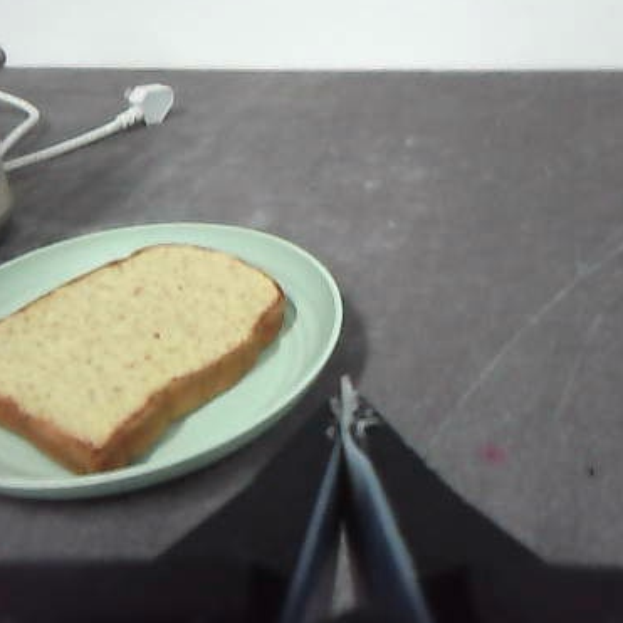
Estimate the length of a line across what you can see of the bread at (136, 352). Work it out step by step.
Physical size ≈ 13.8 cm
Endpoints: (0, 422), (276, 282)
Size in pixels = √((276 − 0)² + (422 − 282)²) = 309 px
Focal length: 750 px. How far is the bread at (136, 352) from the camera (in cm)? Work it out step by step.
Distance = focal length × physical size / size in pixels = 750 × 13.8 / 309 = 33.5 cm
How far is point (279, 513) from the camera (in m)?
0.089
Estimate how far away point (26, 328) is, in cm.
35.5
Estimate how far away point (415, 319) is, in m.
0.386
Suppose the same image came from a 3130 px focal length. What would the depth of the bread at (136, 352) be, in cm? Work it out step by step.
Distance = focal length × physical size / size in pixels = 3130 × 13.8 / 309 = 139.8 cm
